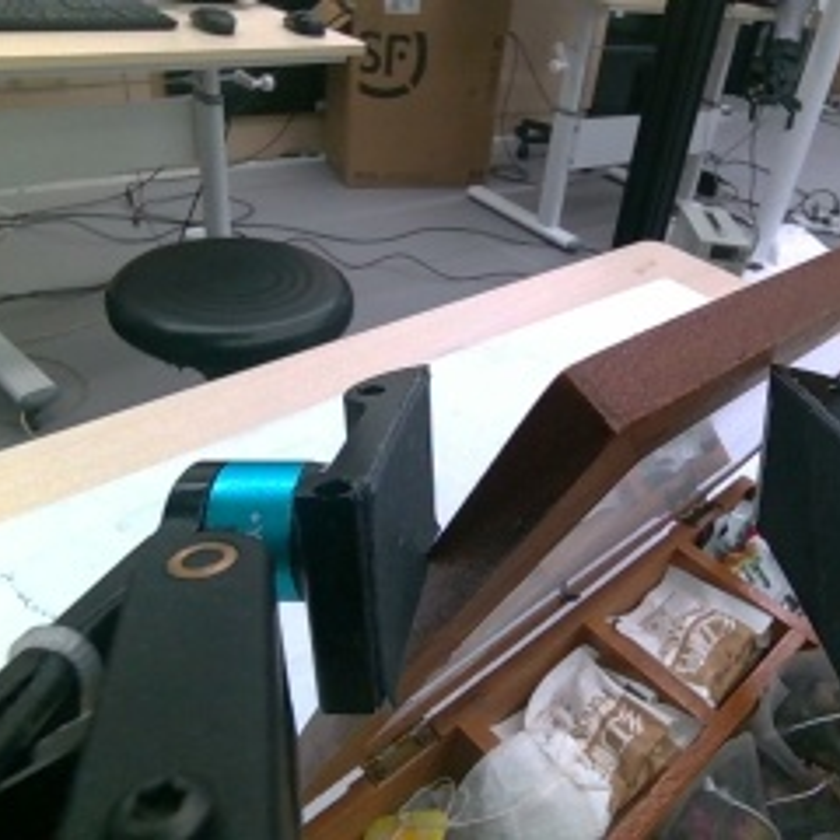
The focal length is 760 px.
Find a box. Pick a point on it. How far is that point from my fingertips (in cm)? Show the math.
Where the fingertips would meet: pixel (600, 433), depth ≈ 11.2 cm
Box: pixel (411, 96), depth ≈ 245.1 cm
Forward = object depth - fingertip depth = 245.1 - 11.2 = 233.9 cm
Right of the fingertips ≈ -40.3 cm
Down from the fingertips ≈ -105.0 cm
Straight-line distance = sqrt(forward^2 + right^2 + down^2) = sqrt(233.9^2 + (-40.3)^2 + (-105.0)^2) = 259.5 cm
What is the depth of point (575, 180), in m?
2.898
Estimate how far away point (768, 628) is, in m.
0.300
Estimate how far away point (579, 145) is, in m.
2.301
